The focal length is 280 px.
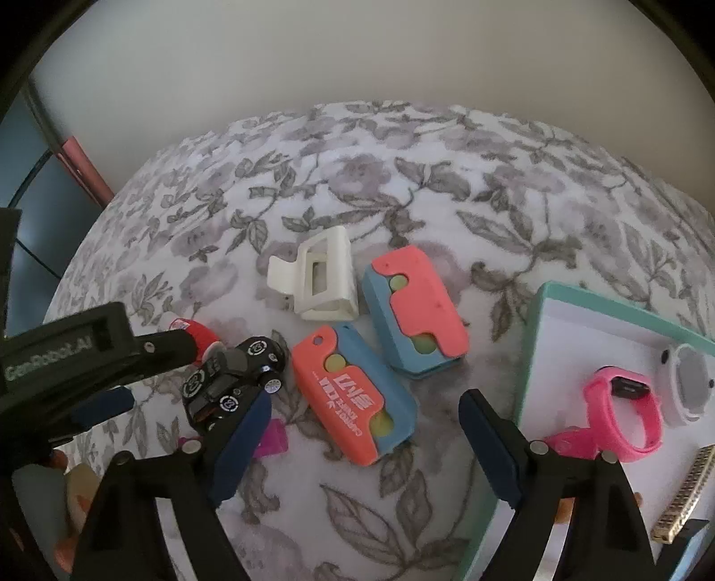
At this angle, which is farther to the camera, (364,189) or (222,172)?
(222,172)

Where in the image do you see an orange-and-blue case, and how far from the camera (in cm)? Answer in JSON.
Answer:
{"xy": [354, 395], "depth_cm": 12.3}

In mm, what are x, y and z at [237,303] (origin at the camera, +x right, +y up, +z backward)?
(-91, 9, -187)

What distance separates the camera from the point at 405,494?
0.377 ft

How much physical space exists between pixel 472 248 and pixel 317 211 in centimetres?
12.4

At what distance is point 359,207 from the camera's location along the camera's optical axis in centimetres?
20.3

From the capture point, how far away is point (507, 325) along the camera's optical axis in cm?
14.2

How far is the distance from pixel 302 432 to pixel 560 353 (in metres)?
0.151

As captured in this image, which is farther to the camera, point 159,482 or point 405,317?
point 405,317

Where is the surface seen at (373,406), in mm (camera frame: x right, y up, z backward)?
(5, -41, -119)

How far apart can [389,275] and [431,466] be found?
10.4 centimetres

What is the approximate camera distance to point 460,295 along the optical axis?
0.510ft

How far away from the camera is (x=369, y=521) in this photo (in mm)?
111

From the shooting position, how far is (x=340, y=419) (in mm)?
118

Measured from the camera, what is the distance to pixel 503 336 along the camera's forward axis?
14.0 centimetres

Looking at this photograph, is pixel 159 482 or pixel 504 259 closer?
pixel 159 482

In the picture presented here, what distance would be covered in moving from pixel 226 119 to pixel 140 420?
1.888 ft

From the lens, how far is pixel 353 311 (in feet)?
0.507
